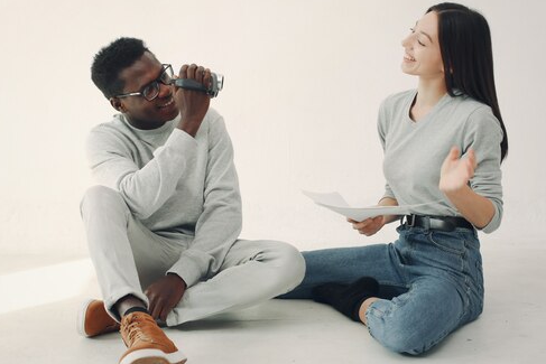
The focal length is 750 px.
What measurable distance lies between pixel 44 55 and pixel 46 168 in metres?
0.61

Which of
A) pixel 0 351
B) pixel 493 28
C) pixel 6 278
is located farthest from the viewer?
pixel 493 28

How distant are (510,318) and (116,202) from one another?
1225mm

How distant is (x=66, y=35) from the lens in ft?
13.1

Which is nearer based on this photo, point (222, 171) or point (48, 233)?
point (222, 171)

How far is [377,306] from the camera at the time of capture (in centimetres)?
203

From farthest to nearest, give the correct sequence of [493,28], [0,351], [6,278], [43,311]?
1. [493,28]
2. [6,278]
3. [43,311]
4. [0,351]

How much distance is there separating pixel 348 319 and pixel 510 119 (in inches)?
83.8

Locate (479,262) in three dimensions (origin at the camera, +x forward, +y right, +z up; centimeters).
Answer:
(217, 60, -23)

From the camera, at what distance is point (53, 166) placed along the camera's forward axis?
13.3ft

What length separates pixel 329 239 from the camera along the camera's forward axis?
3926 millimetres

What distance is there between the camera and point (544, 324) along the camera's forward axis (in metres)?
2.22

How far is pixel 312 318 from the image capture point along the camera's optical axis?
2.28m

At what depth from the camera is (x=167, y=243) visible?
223cm

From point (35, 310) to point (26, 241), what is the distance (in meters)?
1.63

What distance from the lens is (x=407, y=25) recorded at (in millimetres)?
3943

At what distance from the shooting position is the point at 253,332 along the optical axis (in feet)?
7.00

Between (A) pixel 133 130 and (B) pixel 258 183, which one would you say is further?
(B) pixel 258 183

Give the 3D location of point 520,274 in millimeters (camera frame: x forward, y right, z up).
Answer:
(2930, 968, -364)

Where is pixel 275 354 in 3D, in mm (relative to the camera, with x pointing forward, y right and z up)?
(1930, 6, -444)

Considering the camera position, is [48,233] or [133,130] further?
[48,233]

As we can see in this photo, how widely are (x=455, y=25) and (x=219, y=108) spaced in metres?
2.09

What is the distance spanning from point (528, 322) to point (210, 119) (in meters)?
1.14
